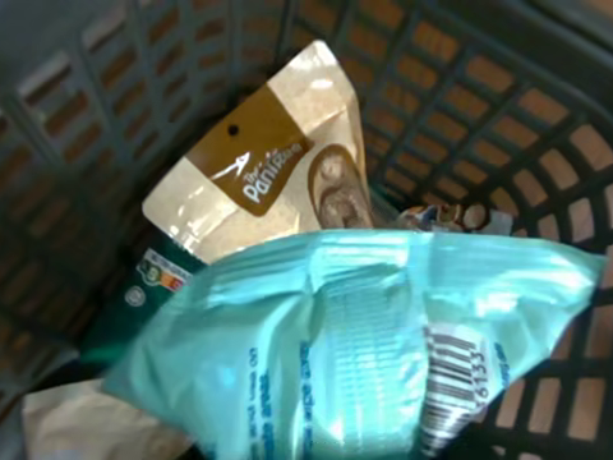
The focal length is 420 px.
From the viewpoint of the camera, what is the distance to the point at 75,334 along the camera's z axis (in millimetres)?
298

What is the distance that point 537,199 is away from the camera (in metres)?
0.273

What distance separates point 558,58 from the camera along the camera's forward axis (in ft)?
0.685

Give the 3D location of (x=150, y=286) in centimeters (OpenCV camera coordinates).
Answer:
(-9.9, 3.6, 26.3)

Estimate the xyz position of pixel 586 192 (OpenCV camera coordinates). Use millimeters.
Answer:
(165, -22, 241)

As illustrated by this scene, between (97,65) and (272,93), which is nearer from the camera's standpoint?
(97,65)

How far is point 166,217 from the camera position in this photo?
254 millimetres

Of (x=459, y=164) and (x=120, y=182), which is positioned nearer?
(x=120, y=182)

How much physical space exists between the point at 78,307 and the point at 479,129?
29.7 cm

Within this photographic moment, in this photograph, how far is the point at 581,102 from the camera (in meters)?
0.222

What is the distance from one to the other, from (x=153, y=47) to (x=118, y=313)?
0.164 meters

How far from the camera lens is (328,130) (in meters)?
0.277

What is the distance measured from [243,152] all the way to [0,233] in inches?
5.50

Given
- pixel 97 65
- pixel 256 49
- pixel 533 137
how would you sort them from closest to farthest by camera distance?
1. pixel 97 65
2. pixel 533 137
3. pixel 256 49

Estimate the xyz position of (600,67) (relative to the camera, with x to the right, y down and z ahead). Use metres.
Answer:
(0.145, -0.080, 0.201)

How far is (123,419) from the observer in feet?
0.938

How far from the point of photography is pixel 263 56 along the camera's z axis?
282mm

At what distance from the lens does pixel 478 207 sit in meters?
0.308

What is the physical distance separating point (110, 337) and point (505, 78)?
289mm

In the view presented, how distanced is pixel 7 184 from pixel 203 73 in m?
0.141

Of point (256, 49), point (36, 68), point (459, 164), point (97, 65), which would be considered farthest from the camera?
point (459, 164)

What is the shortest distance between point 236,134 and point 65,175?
103 millimetres

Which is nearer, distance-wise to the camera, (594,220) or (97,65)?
(97,65)
